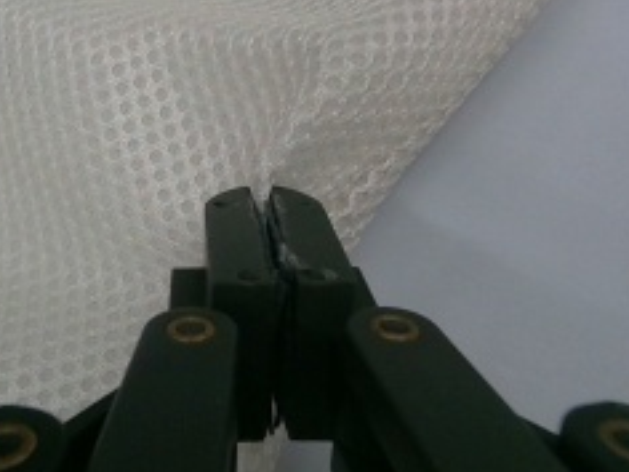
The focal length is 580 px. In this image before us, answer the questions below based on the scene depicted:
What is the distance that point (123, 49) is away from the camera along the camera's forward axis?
13.2cm

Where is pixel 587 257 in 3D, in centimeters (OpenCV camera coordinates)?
(6.2, 0.5, 14.3)

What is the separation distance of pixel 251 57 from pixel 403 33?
0.031 meters

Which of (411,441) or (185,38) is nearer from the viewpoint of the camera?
(411,441)

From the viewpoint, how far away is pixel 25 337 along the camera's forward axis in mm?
108

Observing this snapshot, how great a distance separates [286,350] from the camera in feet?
0.260

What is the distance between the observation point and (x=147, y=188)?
124 millimetres

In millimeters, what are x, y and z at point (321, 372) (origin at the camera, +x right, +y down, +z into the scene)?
(1, 18, 78)

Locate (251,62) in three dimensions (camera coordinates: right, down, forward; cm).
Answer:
(-1.3, -3.7, 12.1)

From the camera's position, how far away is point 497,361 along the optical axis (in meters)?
0.136

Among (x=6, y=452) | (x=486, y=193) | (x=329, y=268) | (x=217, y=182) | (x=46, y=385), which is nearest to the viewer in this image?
(x=6, y=452)

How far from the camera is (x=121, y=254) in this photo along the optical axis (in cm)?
11.9

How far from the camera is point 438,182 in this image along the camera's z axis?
0.486ft

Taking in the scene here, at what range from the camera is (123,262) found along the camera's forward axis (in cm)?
11.8

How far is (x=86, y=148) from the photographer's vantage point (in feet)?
0.425

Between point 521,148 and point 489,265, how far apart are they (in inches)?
1.24

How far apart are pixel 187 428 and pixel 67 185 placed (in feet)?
0.295

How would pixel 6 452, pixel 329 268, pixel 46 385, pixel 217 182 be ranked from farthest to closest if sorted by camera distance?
pixel 217 182
pixel 46 385
pixel 329 268
pixel 6 452

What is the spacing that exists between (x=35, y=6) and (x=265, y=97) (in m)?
0.075

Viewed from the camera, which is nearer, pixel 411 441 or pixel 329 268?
pixel 411 441

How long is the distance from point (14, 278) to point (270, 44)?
0.074 meters

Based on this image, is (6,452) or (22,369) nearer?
(6,452)

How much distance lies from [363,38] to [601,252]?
2.96 inches
